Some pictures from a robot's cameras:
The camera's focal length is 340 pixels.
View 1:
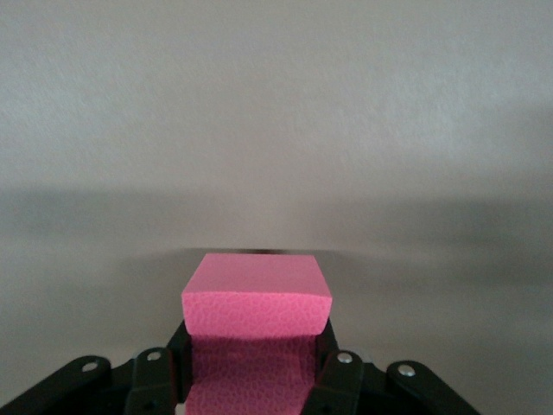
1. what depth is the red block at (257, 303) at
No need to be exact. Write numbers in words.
One hundred twenty-nine millimetres.
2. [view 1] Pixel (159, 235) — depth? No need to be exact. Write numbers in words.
Two hundred thirteen millimetres.
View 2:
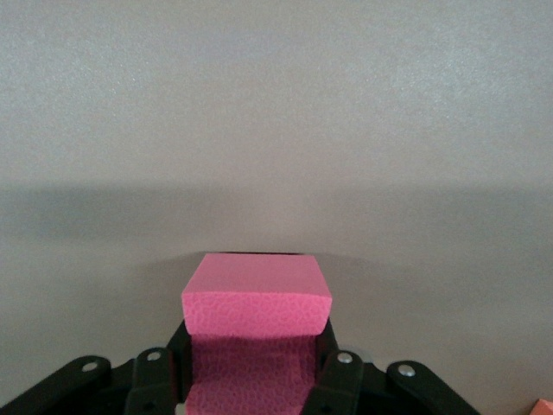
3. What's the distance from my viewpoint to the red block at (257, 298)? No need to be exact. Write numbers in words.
One hundred twenty-nine millimetres.
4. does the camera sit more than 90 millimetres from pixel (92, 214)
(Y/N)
Y.
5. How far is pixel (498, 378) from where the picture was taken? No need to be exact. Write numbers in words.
Two hundred fifteen millimetres.
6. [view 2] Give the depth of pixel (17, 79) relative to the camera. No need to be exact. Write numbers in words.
One hundred seventy-one millimetres.
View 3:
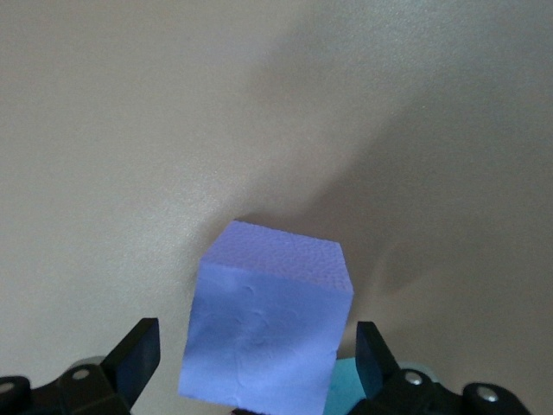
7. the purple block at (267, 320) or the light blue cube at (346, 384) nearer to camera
The purple block.
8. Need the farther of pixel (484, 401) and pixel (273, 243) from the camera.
Pixel (273, 243).
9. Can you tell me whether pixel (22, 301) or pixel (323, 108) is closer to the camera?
Pixel (323, 108).
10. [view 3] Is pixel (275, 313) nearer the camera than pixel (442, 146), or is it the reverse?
Pixel (275, 313).
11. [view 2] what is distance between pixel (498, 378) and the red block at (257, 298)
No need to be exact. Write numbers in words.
One hundred eighty-nine millimetres.
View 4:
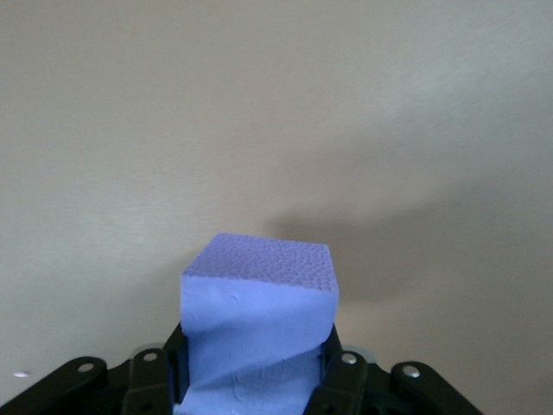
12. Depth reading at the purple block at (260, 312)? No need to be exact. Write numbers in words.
One hundred twenty-one millimetres.
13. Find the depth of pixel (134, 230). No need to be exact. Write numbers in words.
Two hundred forty millimetres.
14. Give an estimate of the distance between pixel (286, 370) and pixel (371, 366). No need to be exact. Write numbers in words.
Thirty-one millimetres.
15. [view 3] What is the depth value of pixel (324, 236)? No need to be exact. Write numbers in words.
One hundred eighty millimetres.
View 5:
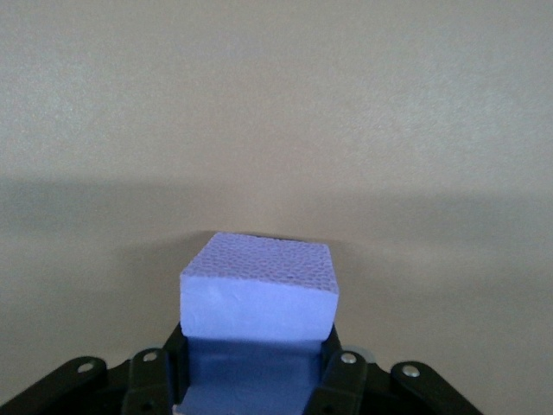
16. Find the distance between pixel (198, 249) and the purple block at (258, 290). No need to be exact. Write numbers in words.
Eighty-one millimetres.
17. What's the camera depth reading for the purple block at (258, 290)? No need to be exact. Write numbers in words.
One hundred twenty-six millimetres.
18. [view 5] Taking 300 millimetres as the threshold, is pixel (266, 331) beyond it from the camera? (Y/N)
N.
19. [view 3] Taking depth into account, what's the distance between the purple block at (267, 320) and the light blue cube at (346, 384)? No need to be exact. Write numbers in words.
Seventy-six millimetres.
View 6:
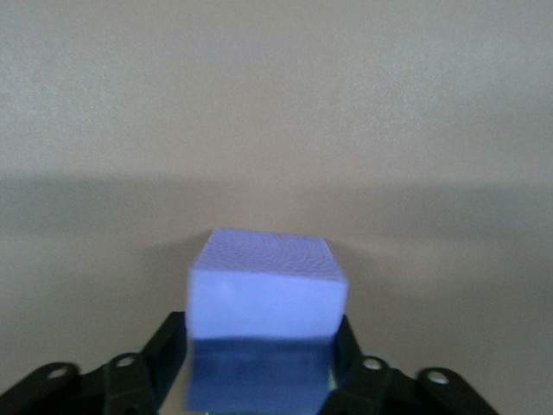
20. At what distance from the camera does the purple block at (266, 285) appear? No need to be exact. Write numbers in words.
One hundred thirty-three millimetres.
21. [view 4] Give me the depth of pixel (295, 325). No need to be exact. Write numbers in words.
One hundred twenty-two millimetres.
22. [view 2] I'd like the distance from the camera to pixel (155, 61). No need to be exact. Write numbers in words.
One hundred seventy-one millimetres.
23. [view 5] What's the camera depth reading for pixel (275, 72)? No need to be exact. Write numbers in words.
One hundred eighty-three millimetres.
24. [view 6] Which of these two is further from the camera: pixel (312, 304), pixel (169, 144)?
Pixel (169, 144).
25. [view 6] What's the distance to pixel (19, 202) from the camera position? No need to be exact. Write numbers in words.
One hundred seventy millimetres.
